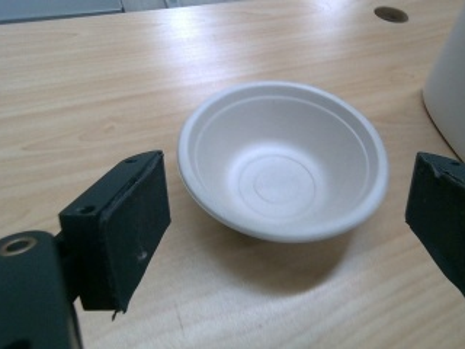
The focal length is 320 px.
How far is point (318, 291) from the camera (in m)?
0.191
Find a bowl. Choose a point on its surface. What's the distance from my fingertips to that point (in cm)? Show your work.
Where the fingertips would meet: pixel (296, 180), depth ≈ 11.2 cm
Bowl: pixel (282, 160), depth ≈ 25.0 cm
Ahead = object depth − fingertip depth = 25.0 − 11.2 = 13.8 cm
Right of the fingertips ≈ 0.1 cm
Down from the fingertips ≈ -1.3 cm
Total distance = √(ahead² + right² + down²) = √(13.8² + 0.1² + (-1.3)²) = 13.9 cm
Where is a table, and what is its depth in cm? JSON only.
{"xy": [70, 93], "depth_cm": 28.1}
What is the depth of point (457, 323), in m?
0.186
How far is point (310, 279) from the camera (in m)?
0.194
